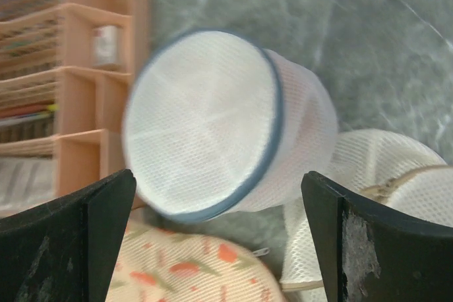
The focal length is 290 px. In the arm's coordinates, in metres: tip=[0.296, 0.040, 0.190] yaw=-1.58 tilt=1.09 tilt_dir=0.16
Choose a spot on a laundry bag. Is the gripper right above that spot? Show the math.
Laundry bag: at (230, 127)
Spot straight below the gripper: (244, 183)
Offset right in the picture ~ -0.013 m
Offset up in the picture ~ 0.043 m
Picture right, in the arm's axes = (cos(yaw), sin(yaw)) = (cos(-1.58), sin(-1.58)) = (-0.009, -1.000)
Picture up, in the arm's axes = (-sin(yaw), cos(yaw)) = (1.000, -0.009)
Move = offset right * picture right + offset up * picture up = -0.013 * (-0.009, -1.000) + 0.043 * (1.000, -0.009) = (0.043, 0.013) m
New position = tip + move = (0.296, 0.040) + (0.043, 0.013) = (0.339, 0.053) m
Distance to move = sqrt(0.043**2 + 0.013**2) = 0.045 m
Lined up (within 0.02 m)? 0.045 >= 0.02, so no
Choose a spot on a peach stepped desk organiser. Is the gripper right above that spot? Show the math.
Peach stepped desk organiser: at (20, 28)
Spot straight below the gripper: (244, 183)
Offset right in the picture ~ -0.320 m
Offset up in the picture ~ 0.211 m
Picture right, in the arm's axes = (cos(yaw), sin(yaw)) = (cos(-1.58), sin(-1.58)) = (-0.009, -1.000)
Picture up, in the arm's axes = (-sin(yaw), cos(yaw)) = (1.000, -0.009)
Move = offset right * picture right + offset up * picture up = -0.320 * (-0.009, -1.000) + 0.211 * (1.000, -0.009) = (0.214, 0.318) m
New position = tip + move = (0.296, 0.040) + (0.214, 0.318) = (0.510, 0.358) m
Distance to move = sqrt(0.214**2 + 0.318**2) = 0.383 m
Lined up (within 0.02 m)? 0.383 >= 0.02, so no
